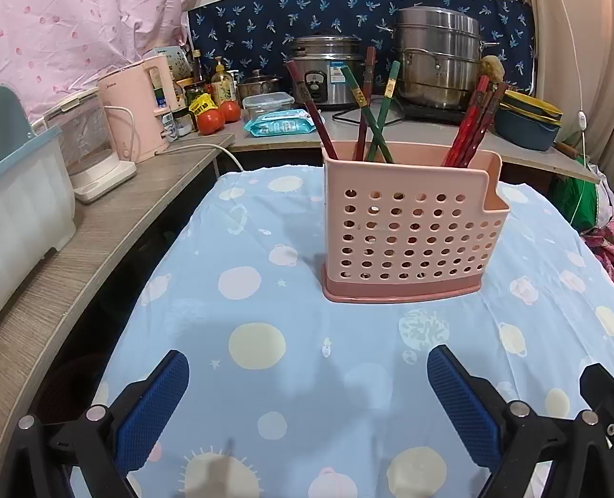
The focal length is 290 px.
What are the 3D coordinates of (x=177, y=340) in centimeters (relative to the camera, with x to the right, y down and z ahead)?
(-13.0, 9.1, 26.4)

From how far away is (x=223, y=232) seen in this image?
0.400 m

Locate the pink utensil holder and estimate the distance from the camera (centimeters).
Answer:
[405, 226], 24.0 centimeters

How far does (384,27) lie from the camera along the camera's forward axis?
0.871 meters

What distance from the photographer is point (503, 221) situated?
245 mm

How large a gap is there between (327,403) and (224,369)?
97 millimetres

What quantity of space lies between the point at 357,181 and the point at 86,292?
0.318 metres

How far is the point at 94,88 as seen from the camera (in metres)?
0.414

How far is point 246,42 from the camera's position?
99.9cm

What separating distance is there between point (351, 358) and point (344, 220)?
0.397ft

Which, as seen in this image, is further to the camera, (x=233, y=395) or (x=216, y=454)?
(x=233, y=395)

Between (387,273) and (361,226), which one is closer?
(361,226)

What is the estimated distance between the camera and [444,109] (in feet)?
2.433

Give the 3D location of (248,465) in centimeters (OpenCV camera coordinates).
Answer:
(-4.4, 16.3, 17.3)

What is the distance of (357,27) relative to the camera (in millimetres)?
893

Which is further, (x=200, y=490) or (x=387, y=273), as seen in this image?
(x=387, y=273)

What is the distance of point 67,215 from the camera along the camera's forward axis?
344 mm

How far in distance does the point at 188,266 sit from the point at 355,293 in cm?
20.8
